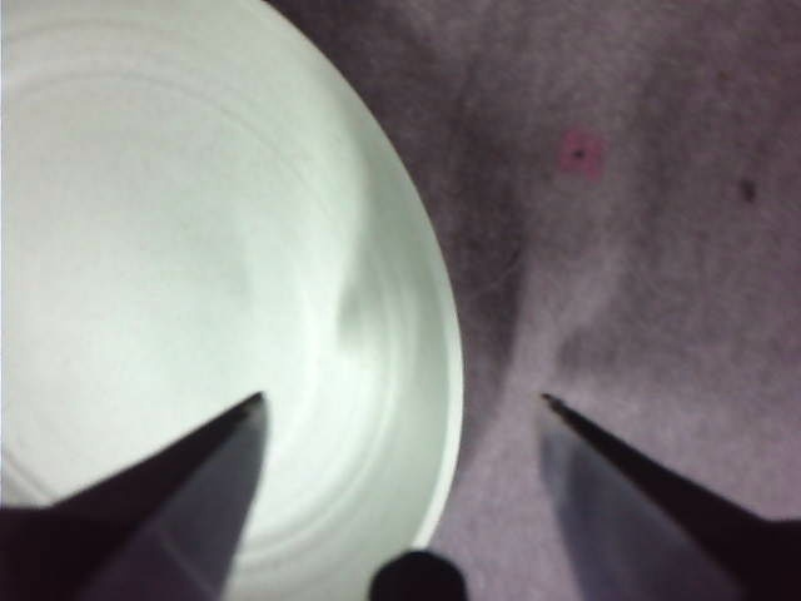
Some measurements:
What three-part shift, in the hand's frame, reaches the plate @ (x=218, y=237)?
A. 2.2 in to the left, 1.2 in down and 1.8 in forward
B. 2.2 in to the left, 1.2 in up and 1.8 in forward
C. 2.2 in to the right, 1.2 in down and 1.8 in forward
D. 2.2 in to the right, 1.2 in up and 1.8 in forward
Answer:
B. 2.2 in to the left, 1.2 in up and 1.8 in forward
